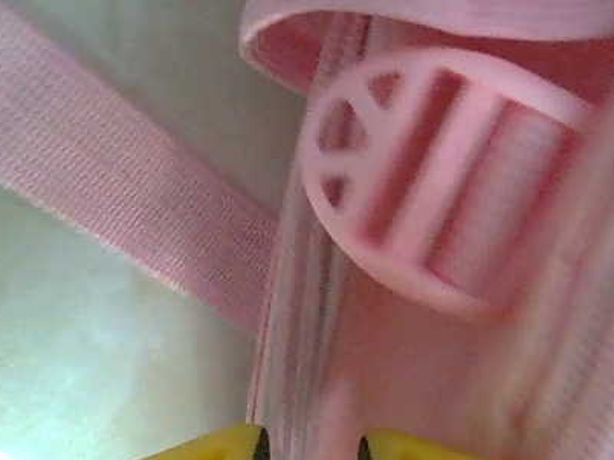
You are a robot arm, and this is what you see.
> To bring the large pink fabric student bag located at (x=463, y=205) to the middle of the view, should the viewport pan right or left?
right
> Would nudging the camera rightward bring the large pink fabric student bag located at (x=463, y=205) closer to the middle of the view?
yes
